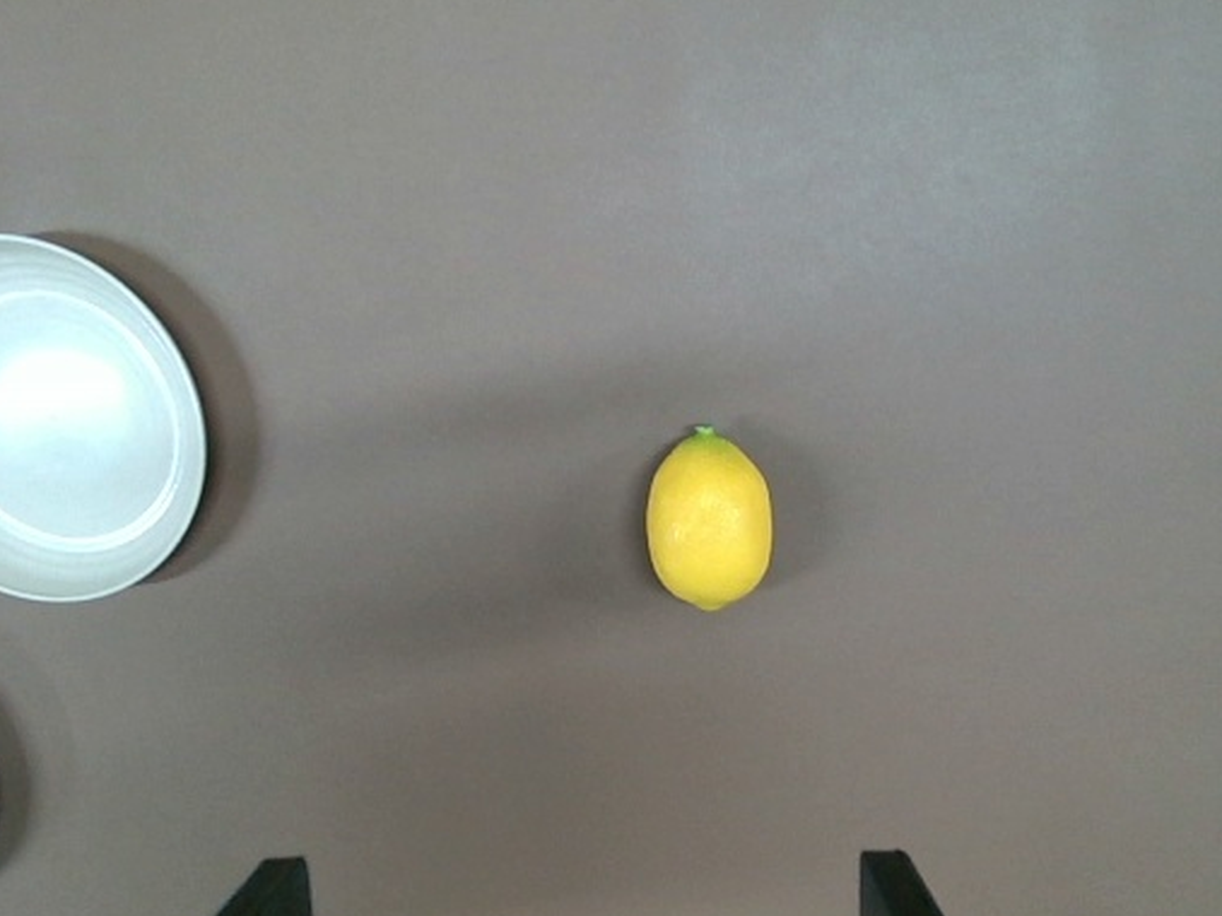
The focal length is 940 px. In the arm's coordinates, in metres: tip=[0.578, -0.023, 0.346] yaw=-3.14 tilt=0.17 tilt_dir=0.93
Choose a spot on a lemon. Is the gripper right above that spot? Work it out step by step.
Lemon: at (709, 521)
Where the gripper would land: (683, 500)
Error right in the picture ≈ 0.013 m
Error up in the picture ≈ -0.009 m
Picture right, in the arm's axes = (cos(yaw), sin(yaw)) = (cos(-3.14), sin(-3.14)) = (-1.000, -0.002)
Picture up, in the arm's axes = (-sin(yaw), cos(yaw)) = (0.002, -1.000)
Move = error right × picture right + error up × picture up = 0.013 × (-1.000, -0.002) + (-0.009) × (0.002, -1.000) = (-0.013, 0.009) m
New position = tip + move = (0.578, -0.023) + (-0.013, 0.009) = (0.565, -0.014) m
Length of the move = √((-0.013)² + 0.009²) = 0.016 m
Lined up (within 0.02 m)? 0.016 < 0.02, so yes
